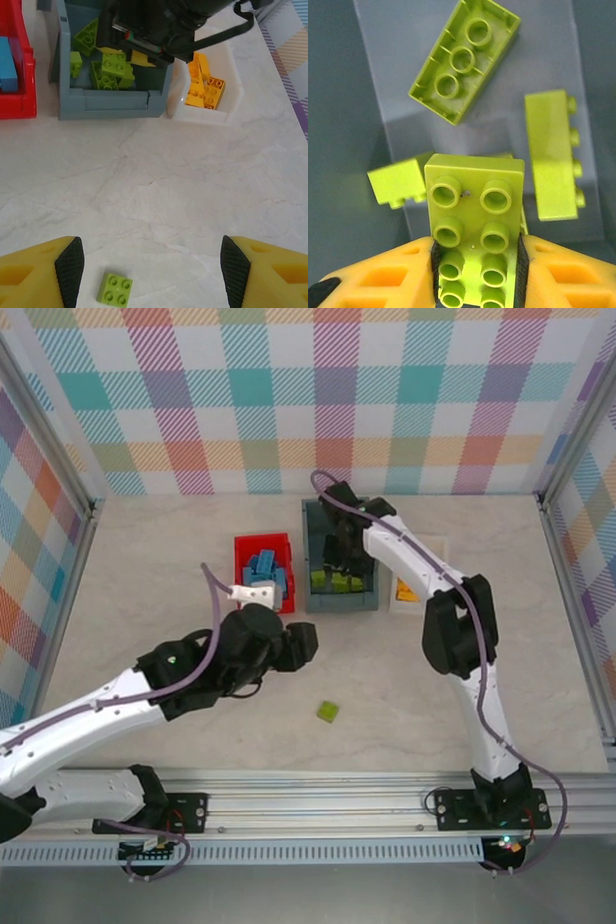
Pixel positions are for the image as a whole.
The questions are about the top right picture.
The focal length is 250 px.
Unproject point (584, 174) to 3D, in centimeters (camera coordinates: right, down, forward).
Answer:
(7.4, 1.2, 14.8)

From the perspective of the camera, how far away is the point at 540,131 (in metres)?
0.120

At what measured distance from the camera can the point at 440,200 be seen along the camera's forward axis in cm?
8.5

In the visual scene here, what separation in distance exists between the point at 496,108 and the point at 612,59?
0.228ft

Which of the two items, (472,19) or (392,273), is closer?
(392,273)

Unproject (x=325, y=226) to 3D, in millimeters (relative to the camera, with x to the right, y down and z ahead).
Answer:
(-60, 32, 112)

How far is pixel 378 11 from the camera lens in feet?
0.526

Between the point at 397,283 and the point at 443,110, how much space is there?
0.097 m

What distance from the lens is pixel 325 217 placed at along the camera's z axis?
113 millimetres

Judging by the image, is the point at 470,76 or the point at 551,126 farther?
the point at 470,76

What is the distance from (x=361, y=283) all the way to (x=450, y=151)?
10.8 cm

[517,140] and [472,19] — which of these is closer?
[472,19]

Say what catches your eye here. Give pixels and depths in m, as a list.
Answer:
- held lime brick [473,211]: 0.087 m

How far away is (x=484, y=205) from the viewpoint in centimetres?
8.1

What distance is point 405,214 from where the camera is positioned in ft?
0.580

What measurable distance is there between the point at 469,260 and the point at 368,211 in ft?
0.244

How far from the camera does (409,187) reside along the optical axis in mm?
140

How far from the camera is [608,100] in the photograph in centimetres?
11.0
